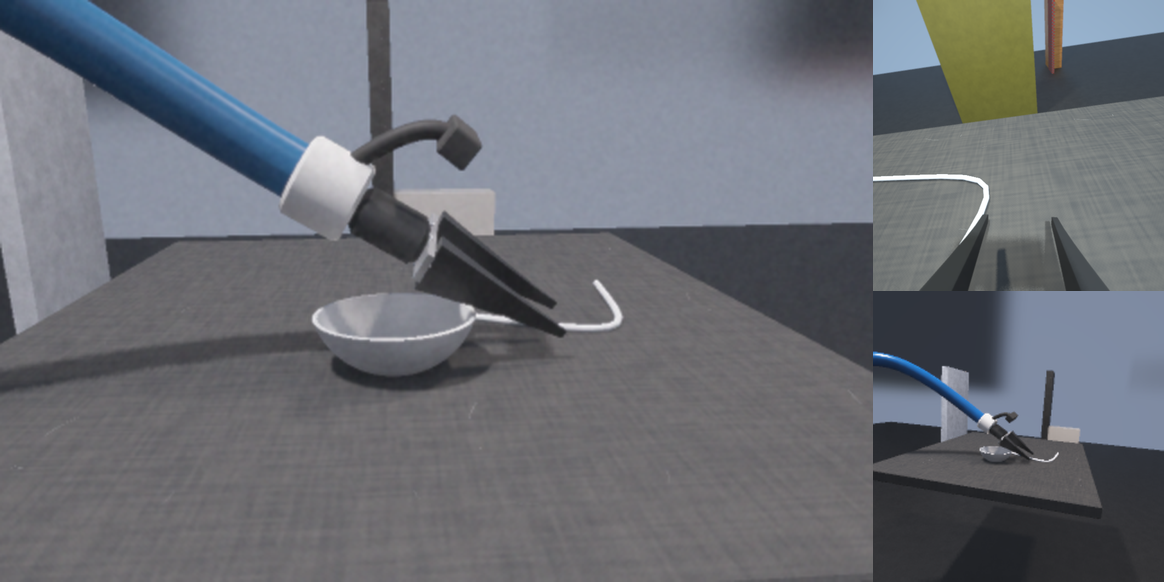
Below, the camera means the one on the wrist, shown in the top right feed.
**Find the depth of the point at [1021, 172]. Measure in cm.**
20.4 centimeters

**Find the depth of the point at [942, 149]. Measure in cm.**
26.0 centimeters

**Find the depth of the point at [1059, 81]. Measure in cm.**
225.3 centimeters

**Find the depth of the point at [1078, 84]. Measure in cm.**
209.5 centimeters

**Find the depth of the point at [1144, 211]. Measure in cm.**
15.1 centimeters

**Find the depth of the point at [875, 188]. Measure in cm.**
21.3 centimeters

